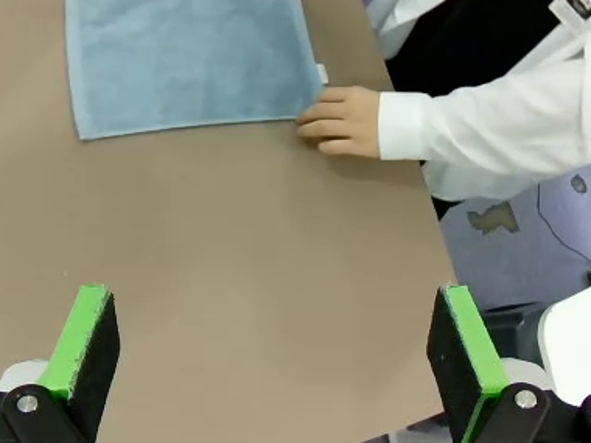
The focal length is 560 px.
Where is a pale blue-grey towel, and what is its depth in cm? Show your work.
Position in the image: (188, 38)
Edges: (67, 38), (302, 14)
Apparent span = √((302 − 67)² + (38 − 14)²) = 236 px
Actual span ≈ 34.5 cm
Depth = focal length × actual span / apparent span = 560 × 34.5 / 236 = 81.9 cm
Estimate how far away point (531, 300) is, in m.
1.743
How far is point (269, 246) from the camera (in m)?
0.686
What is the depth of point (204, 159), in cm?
71.0
